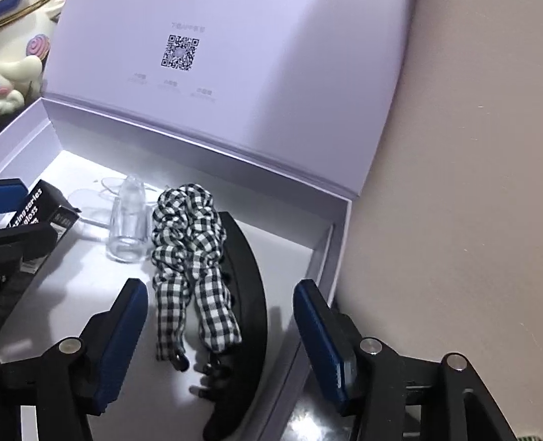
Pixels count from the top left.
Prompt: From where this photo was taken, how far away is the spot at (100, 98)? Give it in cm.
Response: 15.7 centimetres.

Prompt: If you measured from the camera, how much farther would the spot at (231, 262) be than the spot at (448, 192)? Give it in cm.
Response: 5.6 centimetres.

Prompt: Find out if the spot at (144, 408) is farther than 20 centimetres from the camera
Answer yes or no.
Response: No.

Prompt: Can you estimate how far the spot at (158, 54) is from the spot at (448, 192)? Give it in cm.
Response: 15.9 centimetres.

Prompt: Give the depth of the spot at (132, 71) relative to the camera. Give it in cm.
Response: 15.0 centimetres.

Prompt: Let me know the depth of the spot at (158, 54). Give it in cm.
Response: 14.5 centimetres.

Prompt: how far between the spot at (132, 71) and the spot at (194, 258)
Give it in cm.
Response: 11.3 centimetres.

